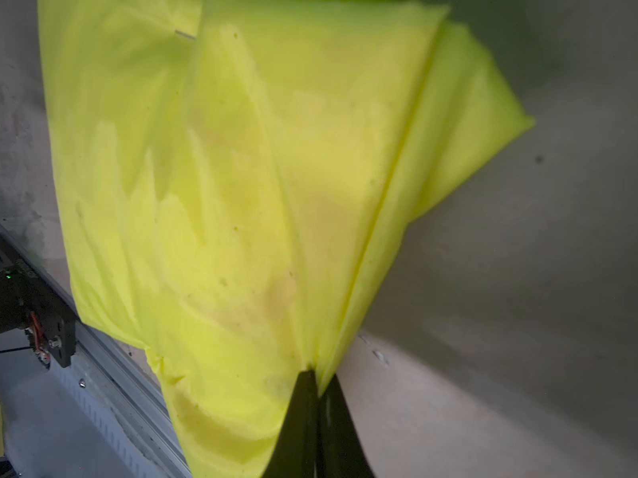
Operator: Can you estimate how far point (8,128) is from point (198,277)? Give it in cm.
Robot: 33.6 centimetres
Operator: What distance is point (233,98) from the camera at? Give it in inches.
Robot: 3.3 inches
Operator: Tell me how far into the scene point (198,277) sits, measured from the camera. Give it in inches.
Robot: 4.4 inches
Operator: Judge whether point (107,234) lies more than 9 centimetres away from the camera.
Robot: yes
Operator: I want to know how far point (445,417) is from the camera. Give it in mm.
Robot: 114 millimetres
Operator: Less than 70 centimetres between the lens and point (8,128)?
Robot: yes
